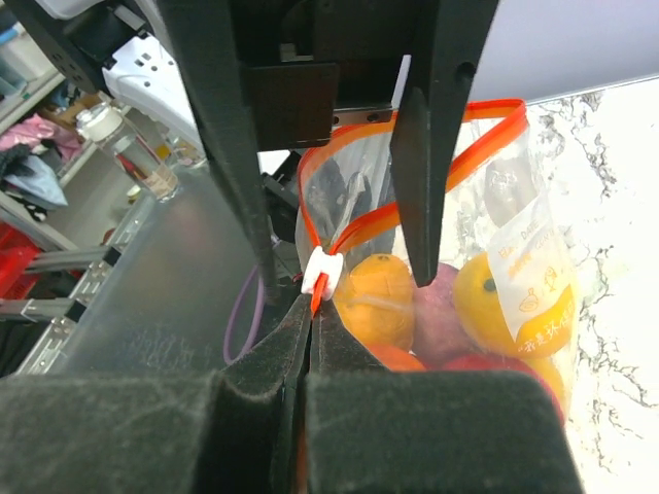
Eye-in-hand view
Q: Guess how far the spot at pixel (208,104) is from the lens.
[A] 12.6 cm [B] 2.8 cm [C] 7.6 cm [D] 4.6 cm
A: [A] 12.6 cm
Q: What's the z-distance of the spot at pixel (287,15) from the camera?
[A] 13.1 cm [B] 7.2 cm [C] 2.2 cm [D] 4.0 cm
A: [A] 13.1 cm
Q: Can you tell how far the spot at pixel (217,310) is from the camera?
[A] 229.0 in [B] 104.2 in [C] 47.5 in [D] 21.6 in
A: [D] 21.6 in
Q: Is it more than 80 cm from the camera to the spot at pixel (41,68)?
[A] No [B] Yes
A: [B] Yes
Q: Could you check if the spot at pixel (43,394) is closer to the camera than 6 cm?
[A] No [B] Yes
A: [B] Yes
